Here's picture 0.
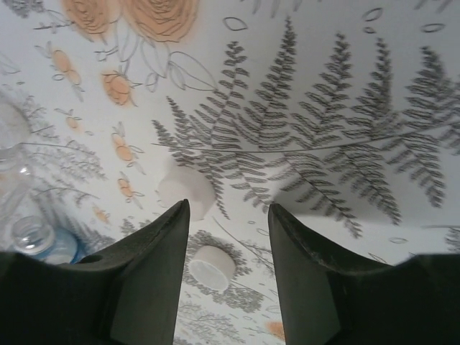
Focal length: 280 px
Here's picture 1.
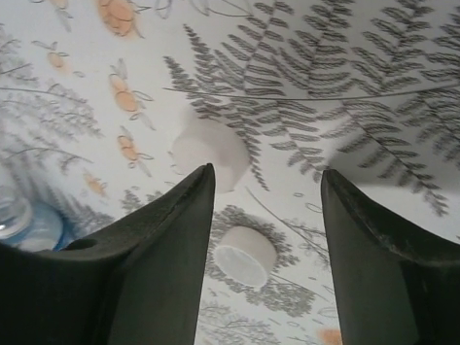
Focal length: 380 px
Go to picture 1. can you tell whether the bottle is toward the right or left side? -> left
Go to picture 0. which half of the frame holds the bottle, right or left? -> left
